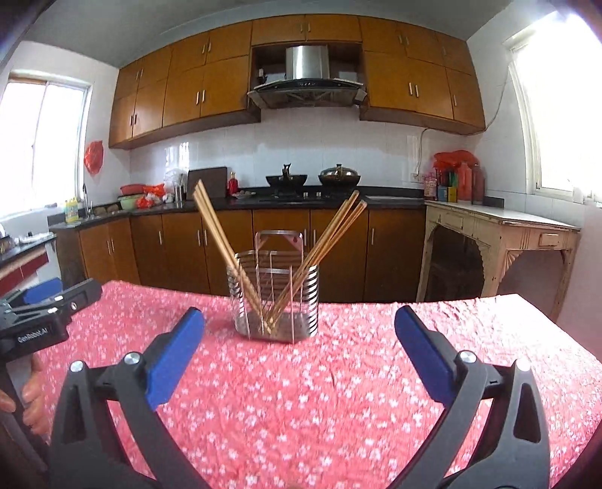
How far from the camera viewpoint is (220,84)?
1.434 meters

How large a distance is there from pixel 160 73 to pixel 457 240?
113.78 inches

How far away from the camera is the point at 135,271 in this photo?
1.648 meters

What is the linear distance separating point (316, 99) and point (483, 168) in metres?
1.578

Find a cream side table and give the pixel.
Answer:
(500, 222)

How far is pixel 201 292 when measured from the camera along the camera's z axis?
1665 millimetres

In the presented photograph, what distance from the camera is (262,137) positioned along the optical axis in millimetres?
1882

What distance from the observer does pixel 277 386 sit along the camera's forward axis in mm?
263

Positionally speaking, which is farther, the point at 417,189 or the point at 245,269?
the point at 417,189

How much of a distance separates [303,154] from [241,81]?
0.833m

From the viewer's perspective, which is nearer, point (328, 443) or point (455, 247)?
point (328, 443)

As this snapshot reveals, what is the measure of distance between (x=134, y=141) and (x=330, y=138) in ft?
6.388

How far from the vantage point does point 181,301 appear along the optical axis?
47.4 centimetres

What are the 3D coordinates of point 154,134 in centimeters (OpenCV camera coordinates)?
(-135.7, -103.1, 165.9)

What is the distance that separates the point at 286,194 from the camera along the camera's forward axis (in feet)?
5.522

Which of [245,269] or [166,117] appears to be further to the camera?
[166,117]

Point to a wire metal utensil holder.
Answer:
[277,301]

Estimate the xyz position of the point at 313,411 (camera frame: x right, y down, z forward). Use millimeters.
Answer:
(16, 196, 221)

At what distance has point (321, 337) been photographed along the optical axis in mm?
369
